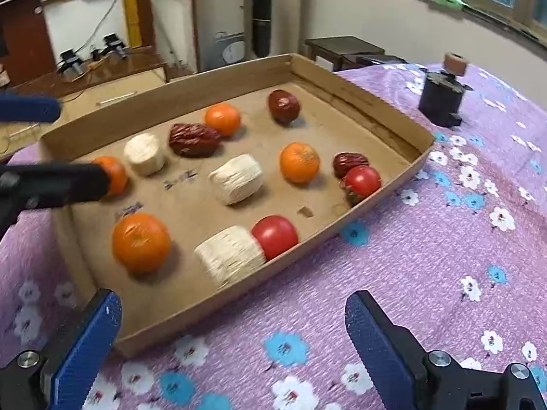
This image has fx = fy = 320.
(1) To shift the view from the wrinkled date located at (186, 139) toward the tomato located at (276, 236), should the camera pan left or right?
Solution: Right.
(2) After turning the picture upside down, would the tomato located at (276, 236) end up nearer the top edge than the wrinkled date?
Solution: Yes.
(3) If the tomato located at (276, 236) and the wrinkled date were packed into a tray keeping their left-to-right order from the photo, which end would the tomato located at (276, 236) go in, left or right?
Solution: Right.
